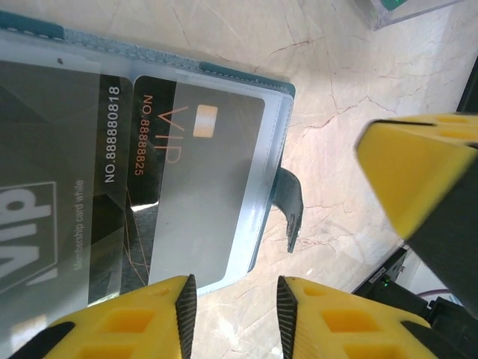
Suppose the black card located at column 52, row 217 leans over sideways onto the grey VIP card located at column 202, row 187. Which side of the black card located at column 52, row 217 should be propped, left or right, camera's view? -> right
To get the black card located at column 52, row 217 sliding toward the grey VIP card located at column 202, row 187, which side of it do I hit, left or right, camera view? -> left
